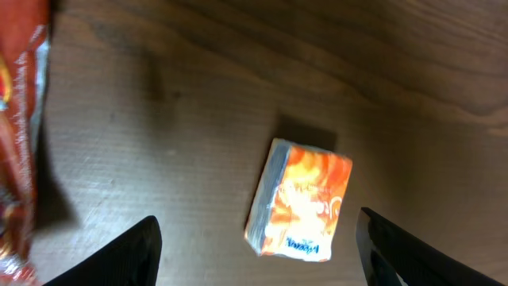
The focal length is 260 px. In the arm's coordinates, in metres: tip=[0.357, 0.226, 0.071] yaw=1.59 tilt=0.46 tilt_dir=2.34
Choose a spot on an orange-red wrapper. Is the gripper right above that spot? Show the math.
Orange-red wrapper: pixel (24, 13)
Going straight down, the gripper lands at: (211, 181)
Gap right in the picture ~ -0.087 m
Gap up in the picture ~ 0.091 m
Picture right, in the arm's axes = (cos(yaw), sin(yaw)) = (cos(1.59), sin(1.59)) = (-0.019, 1.000)
Picture up, in the arm's axes = (-sin(yaw), cos(yaw)) = (-1.000, -0.019)
Move = gap right * picture right + gap up * picture up = -0.087 * (-0.019, 1.000) + 0.091 * (-1.000, -0.019) = (-0.089, -0.089) m
Goal = tip + move = (0.357, 0.226) + (-0.089, -0.089) = (0.268, 0.137) m
Length of the move = sqrt((-0.089)**2 + (-0.089)**2) = 0.126 m
Lined up (within 0.02 m)? 0.126 >= 0.02, so no
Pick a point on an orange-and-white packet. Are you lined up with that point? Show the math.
Orange-and-white packet: pixel (294, 218)
Going straight down, the gripper lands at: (211, 181)
Gap right in the picture ~ 0.047 m
Gap up in the picture ~ -0.020 m
Picture right, in the arm's axes = (cos(yaw), sin(yaw)) = (cos(1.59), sin(1.59)) = (-0.019, 1.000)
Picture up, in the arm's axes = (-sin(yaw), cos(yaw)) = (-1.000, -0.019)
Move = gap right * picture right + gap up * picture up = 0.047 * (-0.019, 1.000) + (-0.020) * (-1.000, -0.019) = (0.019, 0.047) m
Goal = tip + move = (0.357, 0.226) + (0.019, 0.047) = (0.376, 0.273) m
Length of the move = sqrt(0.019**2 + 0.047**2) = 0.051 m
Lined up (within 0.02 m)? 0.051 >= 0.02, so no
